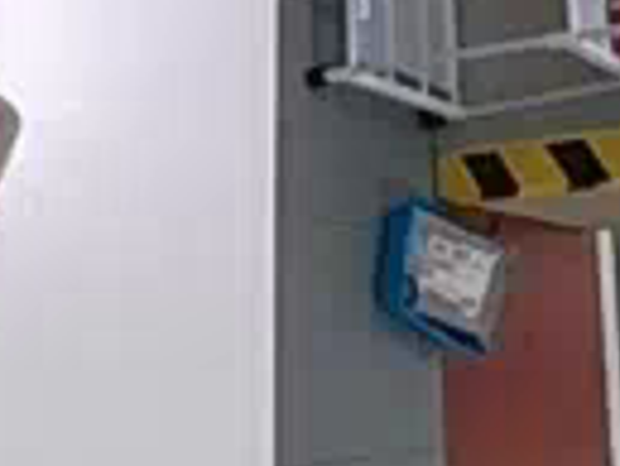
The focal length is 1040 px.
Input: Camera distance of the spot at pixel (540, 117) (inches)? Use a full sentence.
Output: The spot at pixel (540, 117) sits 78.2 in from the camera.
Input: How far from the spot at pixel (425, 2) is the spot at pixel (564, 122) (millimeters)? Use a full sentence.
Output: The segment joining the spot at pixel (564, 122) and the spot at pixel (425, 2) has a length of 360 mm.
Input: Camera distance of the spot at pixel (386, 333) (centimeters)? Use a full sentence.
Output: The z-distance from the camera to the spot at pixel (386, 333) is 194.9 cm.
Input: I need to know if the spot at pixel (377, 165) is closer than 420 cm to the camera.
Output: Yes.
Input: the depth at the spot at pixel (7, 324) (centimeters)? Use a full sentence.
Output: Measured from the camera, the spot at pixel (7, 324) is 32.9 cm away.
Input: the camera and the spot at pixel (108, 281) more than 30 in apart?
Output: No.
